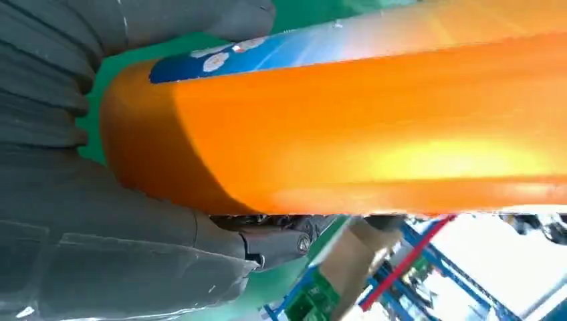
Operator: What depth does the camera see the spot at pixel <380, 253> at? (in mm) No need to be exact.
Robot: 813 mm
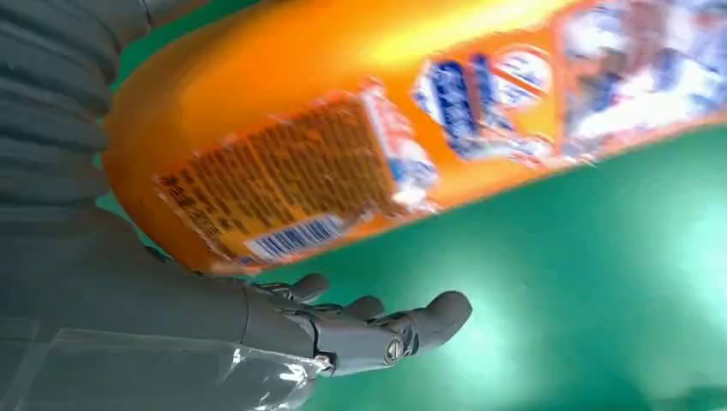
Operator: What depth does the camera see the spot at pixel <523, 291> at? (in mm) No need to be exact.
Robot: 248 mm
